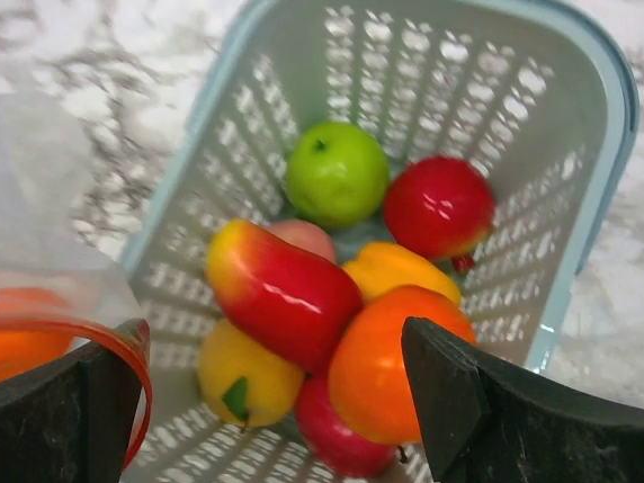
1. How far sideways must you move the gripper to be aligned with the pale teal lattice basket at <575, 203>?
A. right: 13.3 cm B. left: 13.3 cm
A
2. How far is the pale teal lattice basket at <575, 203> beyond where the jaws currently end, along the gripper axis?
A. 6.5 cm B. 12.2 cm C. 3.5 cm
A
